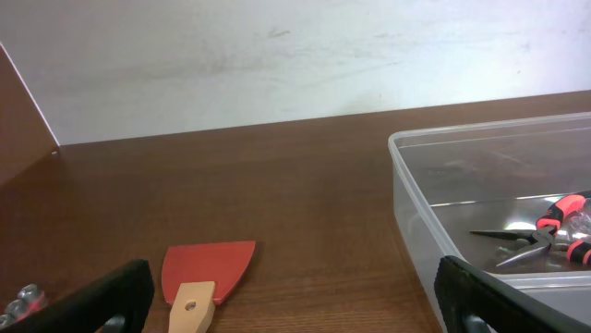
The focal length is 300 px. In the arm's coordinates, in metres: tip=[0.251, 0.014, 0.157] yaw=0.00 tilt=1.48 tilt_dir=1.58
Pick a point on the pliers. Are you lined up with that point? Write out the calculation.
Pliers: at (540, 239)
Going straight down, the gripper lands: below the picture
Error right in the picture ≈ 0.216 m
Error up in the picture ≈ 0.141 m
Picture right, in the arm's axes = (cos(yaw), sin(yaw)) = (cos(0.00), sin(0.00)) = (1.000, 0.000)
Picture up, in the arm's axes = (-sin(yaw), cos(yaw)) = (0.000, 1.000)
Move = error right × picture right + error up × picture up = 0.216 × (1.000, 0.000) + 0.141 × (0.000, 1.000) = (0.216, 0.141) m
Goal = tip + move = (0.251, 0.014) + (0.216, 0.141) = (0.467, 0.155) m
Distance to move = √(0.216² + 0.141²) = 0.258 m
Lined up (within 0.02 m)? 0.258 ≥ 0.02, so no
